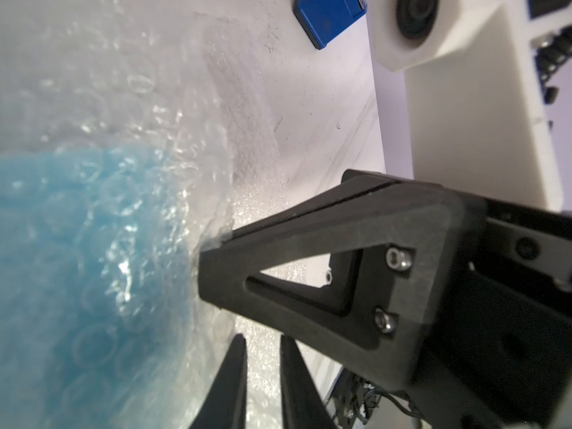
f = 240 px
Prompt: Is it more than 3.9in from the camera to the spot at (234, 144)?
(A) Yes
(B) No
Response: A

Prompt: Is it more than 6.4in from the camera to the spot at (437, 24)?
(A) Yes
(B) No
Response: B

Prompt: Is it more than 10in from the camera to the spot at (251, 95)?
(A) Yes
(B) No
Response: B

